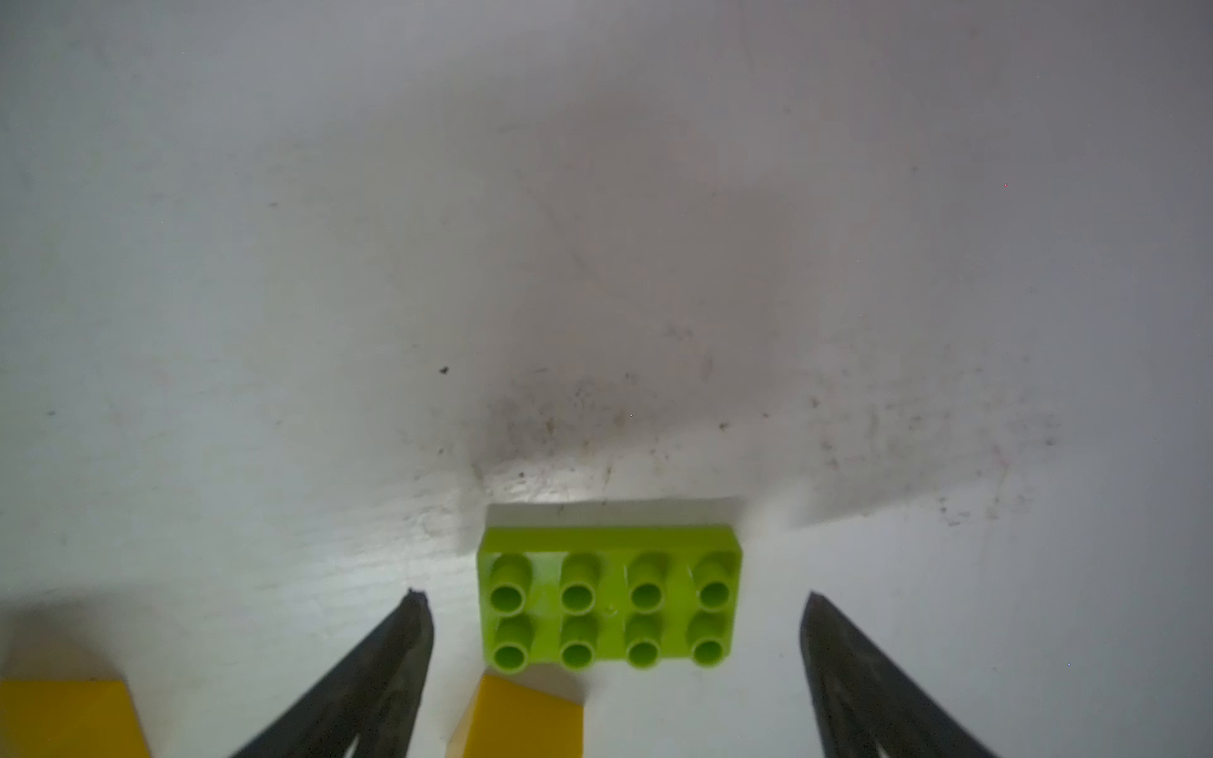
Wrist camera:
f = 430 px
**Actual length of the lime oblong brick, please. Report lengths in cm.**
~6.2cm

